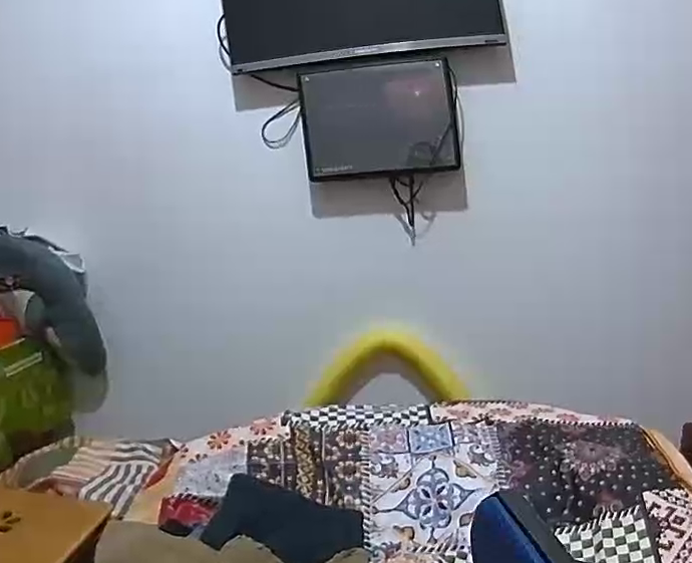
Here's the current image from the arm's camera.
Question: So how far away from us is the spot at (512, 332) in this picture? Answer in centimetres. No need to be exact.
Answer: approx. 165 cm

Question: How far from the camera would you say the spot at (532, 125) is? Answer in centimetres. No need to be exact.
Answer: approx. 156 cm

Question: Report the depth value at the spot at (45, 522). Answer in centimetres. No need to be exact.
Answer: approx. 83 cm

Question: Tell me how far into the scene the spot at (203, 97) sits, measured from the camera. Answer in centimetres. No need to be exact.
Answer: approx. 166 cm

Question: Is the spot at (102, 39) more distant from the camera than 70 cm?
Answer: yes

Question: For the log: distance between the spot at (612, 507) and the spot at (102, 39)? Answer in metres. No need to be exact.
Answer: approx. 1.75 m

